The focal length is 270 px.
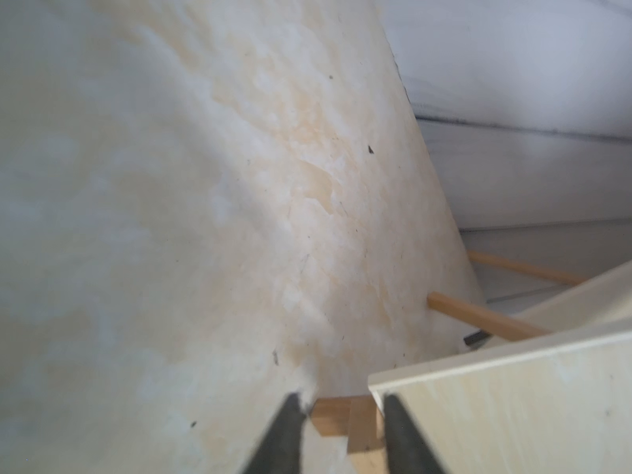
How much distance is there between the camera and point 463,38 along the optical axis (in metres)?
0.307

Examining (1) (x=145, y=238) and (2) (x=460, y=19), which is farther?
(2) (x=460, y=19)

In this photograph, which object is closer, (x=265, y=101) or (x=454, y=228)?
(x=265, y=101)

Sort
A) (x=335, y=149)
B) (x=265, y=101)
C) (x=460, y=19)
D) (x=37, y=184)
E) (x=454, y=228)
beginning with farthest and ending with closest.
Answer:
(x=454, y=228)
(x=460, y=19)
(x=335, y=149)
(x=265, y=101)
(x=37, y=184)

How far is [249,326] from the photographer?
14.2 cm

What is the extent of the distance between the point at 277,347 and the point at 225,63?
151 mm

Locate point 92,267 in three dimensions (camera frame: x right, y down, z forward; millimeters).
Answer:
(-79, 11, 100)

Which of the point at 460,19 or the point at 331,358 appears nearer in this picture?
the point at 331,358

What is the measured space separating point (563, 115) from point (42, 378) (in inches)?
19.34

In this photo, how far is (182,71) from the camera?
134 mm

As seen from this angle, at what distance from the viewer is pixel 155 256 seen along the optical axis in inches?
4.53

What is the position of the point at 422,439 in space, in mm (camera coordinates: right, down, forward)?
(28, 49, 64)

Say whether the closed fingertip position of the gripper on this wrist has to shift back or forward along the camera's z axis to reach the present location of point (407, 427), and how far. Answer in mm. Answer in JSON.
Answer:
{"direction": "back", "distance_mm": 23}

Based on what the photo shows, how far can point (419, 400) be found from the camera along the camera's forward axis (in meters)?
0.130

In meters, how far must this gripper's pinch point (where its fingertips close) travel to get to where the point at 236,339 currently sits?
0.065

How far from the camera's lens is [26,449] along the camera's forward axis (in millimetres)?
82

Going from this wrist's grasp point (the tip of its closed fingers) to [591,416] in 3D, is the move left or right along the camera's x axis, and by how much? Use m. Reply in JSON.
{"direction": "right", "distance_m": 0.130}

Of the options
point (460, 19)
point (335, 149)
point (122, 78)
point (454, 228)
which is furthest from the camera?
point (454, 228)

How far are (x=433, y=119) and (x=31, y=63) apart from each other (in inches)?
15.71

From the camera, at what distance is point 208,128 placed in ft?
0.461

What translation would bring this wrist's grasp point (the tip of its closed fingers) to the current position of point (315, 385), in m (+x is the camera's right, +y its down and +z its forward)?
(-0.007, 0.037, 0.079)

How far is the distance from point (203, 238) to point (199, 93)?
0.222 ft

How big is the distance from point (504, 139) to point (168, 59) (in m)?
0.406

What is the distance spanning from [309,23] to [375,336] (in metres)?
0.246

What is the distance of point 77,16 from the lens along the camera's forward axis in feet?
0.355

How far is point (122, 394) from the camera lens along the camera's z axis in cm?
10.0

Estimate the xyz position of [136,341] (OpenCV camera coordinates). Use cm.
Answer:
(-6.9, 3.8, 10.6)
